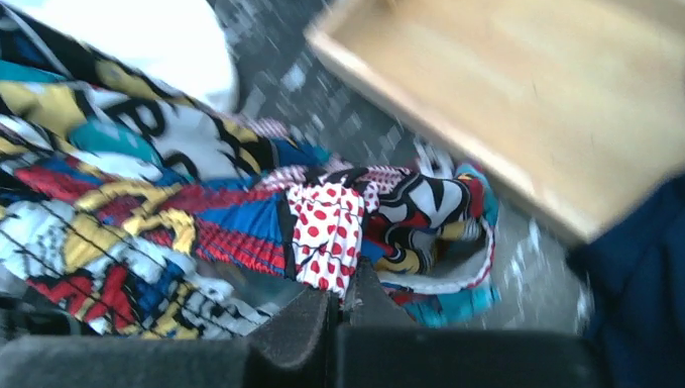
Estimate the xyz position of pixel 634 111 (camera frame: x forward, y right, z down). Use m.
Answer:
(0.397, 0.275, -0.078)

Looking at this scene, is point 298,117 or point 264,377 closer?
point 264,377

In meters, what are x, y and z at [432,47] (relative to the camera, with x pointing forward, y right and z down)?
(0.481, 0.099, -0.160)

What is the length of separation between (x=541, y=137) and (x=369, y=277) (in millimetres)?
364

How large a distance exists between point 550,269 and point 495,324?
0.07 metres

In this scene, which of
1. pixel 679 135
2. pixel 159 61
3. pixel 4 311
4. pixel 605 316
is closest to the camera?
pixel 605 316

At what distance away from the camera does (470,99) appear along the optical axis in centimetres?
45.1

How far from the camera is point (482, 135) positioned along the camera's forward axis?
0.44 metres

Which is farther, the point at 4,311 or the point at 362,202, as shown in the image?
the point at 4,311

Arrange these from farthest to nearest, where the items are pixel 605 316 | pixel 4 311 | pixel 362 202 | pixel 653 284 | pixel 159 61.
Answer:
pixel 159 61 > pixel 4 311 > pixel 605 316 > pixel 653 284 > pixel 362 202

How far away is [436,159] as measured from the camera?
17.83 inches

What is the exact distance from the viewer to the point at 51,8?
22.89 inches

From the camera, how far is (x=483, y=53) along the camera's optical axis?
0.46 metres

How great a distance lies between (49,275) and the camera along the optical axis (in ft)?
0.57

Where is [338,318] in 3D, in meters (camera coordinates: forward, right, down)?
(0.107, -0.001, 0.031)

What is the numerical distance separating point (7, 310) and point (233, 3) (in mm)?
440

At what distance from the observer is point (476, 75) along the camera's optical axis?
456 mm

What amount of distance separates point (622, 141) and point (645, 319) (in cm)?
17.1

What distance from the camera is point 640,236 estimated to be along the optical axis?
326 mm

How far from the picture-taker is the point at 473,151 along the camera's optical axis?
15.35 inches

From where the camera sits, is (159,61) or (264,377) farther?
(159,61)

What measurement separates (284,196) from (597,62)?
41.0 cm

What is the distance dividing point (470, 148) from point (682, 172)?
0.543ft
